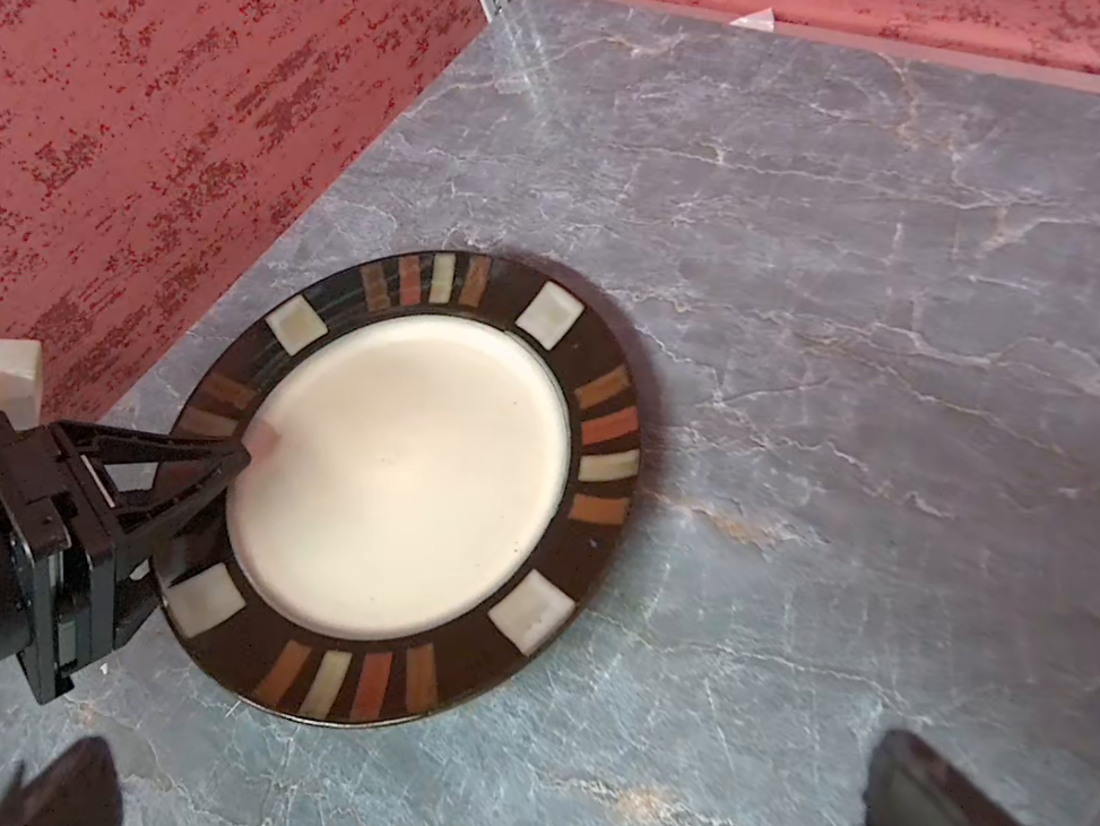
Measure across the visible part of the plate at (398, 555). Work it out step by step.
Real span ≈ 21.7 cm
Edge pixels: (380, 723), (427, 251)
Span in the image = √((427 - 380)² + (723 - 251)²) = 474 px
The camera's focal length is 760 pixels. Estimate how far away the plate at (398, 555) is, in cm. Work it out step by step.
Distance from the camera = focal length × real span / span in the image = 760 × 21.7 / 474 = 34.8 cm
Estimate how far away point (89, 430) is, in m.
0.311
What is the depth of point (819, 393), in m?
0.316
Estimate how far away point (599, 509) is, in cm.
30.4
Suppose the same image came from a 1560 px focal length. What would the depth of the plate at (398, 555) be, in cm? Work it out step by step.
Distance from the camera = focal length × real span / span in the image = 1560 × 21.7 / 474 = 71.4 cm
